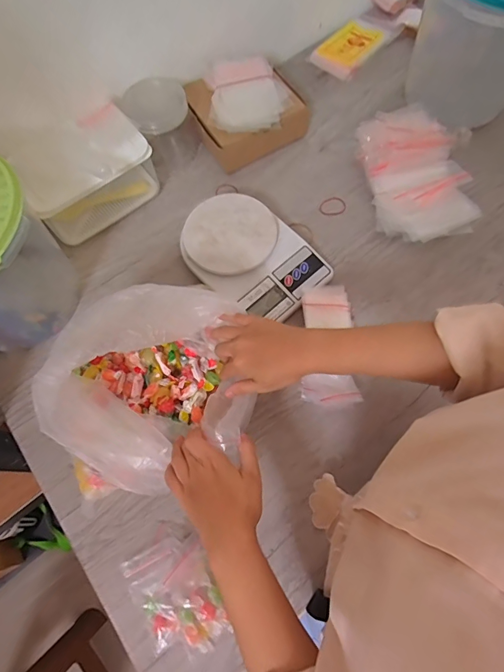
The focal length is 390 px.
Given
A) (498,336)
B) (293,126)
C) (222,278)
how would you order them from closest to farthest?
(498,336)
(222,278)
(293,126)

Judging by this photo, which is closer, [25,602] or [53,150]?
[53,150]

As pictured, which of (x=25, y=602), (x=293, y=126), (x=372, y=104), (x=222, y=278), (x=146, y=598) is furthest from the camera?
(x=25, y=602)

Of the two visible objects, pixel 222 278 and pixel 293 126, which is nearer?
pixel 222 278

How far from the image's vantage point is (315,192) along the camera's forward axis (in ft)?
2.027

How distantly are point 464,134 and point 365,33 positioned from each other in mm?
304

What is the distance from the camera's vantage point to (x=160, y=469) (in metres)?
0.431

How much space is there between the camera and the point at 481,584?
188 mm

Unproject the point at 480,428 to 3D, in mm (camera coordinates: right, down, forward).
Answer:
(154, 62, 263)

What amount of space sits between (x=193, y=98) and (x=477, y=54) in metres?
0.486

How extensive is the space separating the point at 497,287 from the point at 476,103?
1.516ft

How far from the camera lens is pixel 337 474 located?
47.1 centimetres

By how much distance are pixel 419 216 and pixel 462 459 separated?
41.5cm

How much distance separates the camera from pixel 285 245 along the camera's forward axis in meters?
0.562

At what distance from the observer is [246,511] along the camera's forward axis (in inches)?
13.75

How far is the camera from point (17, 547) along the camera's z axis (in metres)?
1.029

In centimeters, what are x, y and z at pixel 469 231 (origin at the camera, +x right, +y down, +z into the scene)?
(31.6, -15.1, 56.3)

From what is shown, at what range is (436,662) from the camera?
0.180 metres

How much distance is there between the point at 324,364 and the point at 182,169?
45.3 centimetres

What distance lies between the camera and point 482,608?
0.182 metres

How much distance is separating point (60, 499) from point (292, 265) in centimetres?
42.8

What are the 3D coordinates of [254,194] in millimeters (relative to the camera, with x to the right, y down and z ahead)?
(4, -223, 613)

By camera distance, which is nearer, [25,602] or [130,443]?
[130,443]
